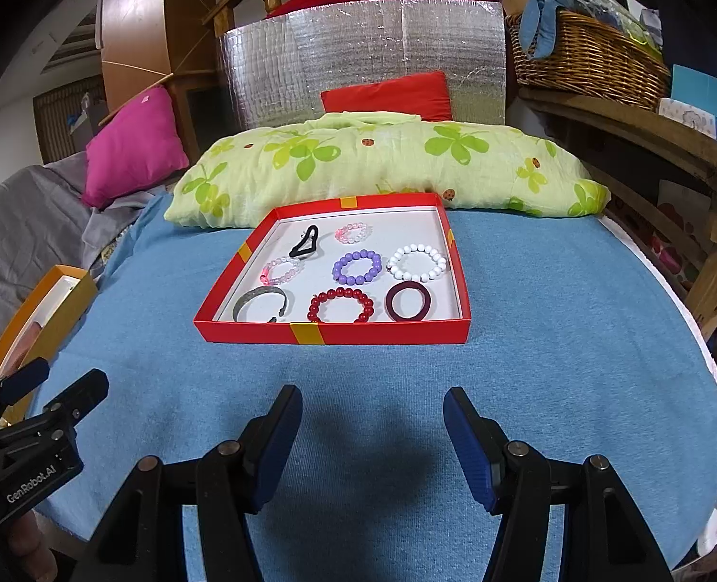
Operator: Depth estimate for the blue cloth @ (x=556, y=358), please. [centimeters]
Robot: 21.2
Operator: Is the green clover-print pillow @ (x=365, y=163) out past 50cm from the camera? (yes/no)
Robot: No.
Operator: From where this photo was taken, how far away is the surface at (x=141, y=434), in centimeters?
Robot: 20.0
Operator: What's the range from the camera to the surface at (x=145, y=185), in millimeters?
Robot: 672
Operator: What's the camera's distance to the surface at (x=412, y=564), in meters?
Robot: 0.118
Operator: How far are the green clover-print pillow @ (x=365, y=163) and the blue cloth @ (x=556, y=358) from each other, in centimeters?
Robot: 36.0
